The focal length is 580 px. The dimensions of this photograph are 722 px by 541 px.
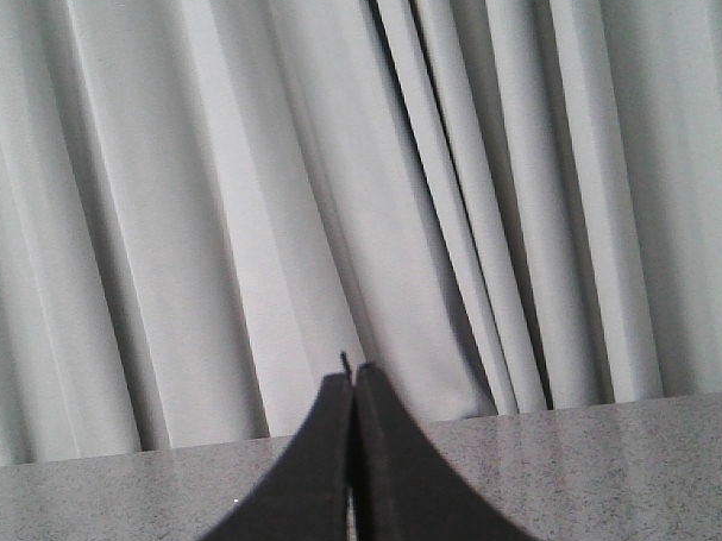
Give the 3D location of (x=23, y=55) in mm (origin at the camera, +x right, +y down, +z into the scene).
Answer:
(-369, -235, 634)

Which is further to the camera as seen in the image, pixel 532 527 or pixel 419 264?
pixel 419 264

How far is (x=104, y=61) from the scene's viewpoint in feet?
2.009

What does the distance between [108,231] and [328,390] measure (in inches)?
25.14

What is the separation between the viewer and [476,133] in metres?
0.568

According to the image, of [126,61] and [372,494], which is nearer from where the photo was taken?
[372,494]

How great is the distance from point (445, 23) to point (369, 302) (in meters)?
0.291

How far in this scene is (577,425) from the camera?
1.718ft

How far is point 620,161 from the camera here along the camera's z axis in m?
0.549

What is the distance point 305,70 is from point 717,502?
1.683 ft

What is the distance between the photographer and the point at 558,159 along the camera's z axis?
57.5cm

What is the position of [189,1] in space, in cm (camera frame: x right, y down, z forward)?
(-17.5, -27.5, 59.1)

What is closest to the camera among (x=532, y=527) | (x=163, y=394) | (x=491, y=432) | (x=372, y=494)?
(x=372, y=494)

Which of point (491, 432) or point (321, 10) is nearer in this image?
point (491, 432)

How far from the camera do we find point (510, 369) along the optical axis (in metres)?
0.587

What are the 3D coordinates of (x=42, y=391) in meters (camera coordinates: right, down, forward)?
(-0.389, 0.148, 0.718)

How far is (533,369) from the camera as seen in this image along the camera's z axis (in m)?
0.586

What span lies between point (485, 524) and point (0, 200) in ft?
2.568

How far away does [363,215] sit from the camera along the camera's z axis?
0.617 meters

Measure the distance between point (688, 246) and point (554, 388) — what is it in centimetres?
18.6

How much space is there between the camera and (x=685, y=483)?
0.397 metres

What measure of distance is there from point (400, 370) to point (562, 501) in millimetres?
249

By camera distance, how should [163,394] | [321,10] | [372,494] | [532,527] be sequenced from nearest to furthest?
[372,494]
[532,527]
[321,10]
[163,394]
